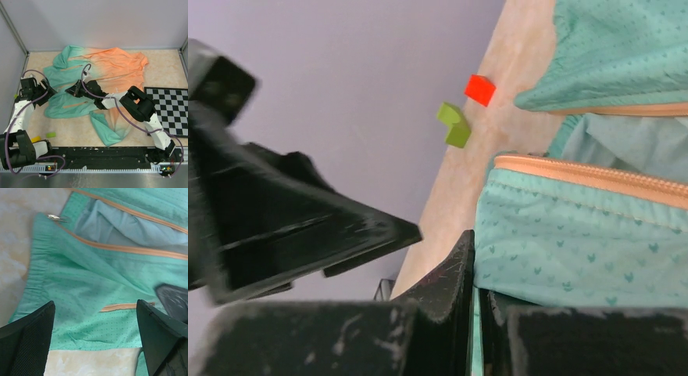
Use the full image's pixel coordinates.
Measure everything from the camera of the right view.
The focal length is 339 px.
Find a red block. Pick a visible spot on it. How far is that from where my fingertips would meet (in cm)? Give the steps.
Where the fingertips would meet: pixel (477, 237), depth ~ 14.9 cm
Red block: pixel (479, 89), depth ~ 39.1 cm
Ahead = object depth - fingertip depth = 39.1 - 14.9 = 24.2 cm
Right of the fingertips ~ -0.5 cm
Down from the fingertips ~ -13.7 cm
Straight-line distance = sqrt(ahead**2 + right**2 + down**2) = sqrt(24.2**2 + (-0.5)**2 + (-13.7)**2) = 27.8 cm
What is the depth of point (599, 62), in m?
0.234
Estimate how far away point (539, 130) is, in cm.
29.1
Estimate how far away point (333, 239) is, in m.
0.169
